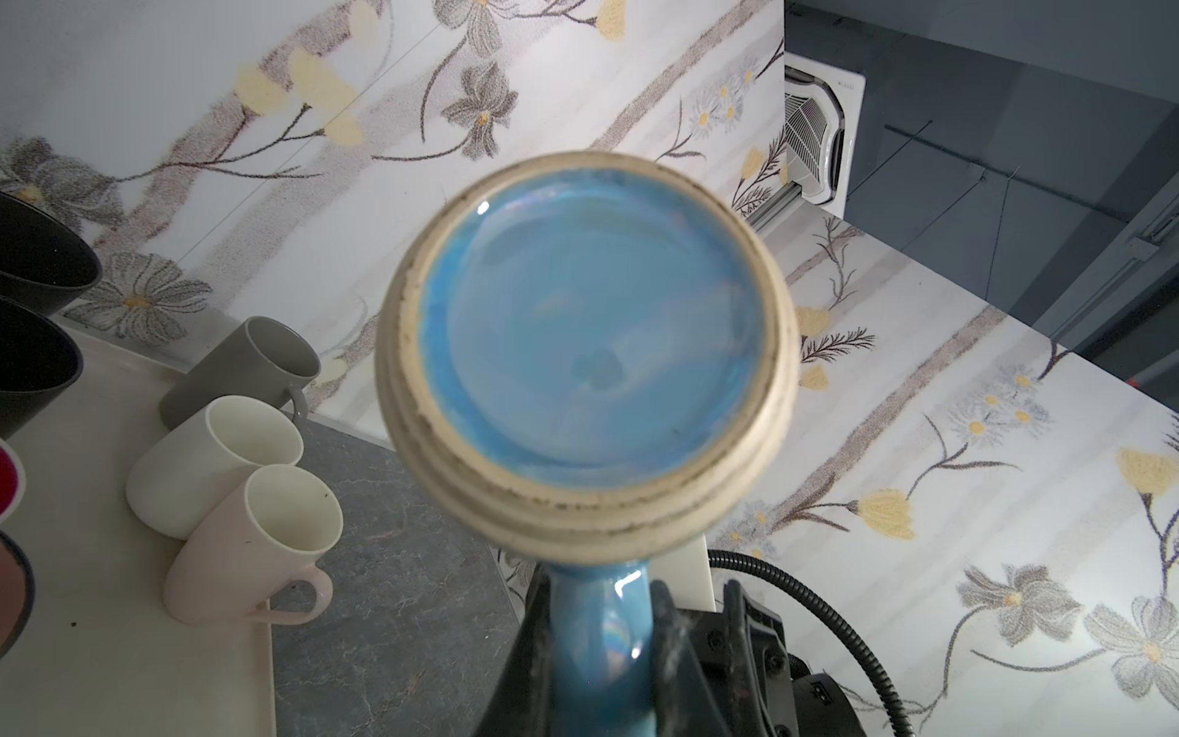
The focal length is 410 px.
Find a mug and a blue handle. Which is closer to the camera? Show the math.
Mug: pixel (239, 436), depth ≈ 37.7 cm
Blue handle: pixel (599, 615), depth ≈ 7.2 cm
Comparison: 7.2 < 37.7
Answer: blue handle
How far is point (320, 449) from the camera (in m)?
0.55
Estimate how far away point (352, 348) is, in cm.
60.8
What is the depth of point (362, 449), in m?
0.63
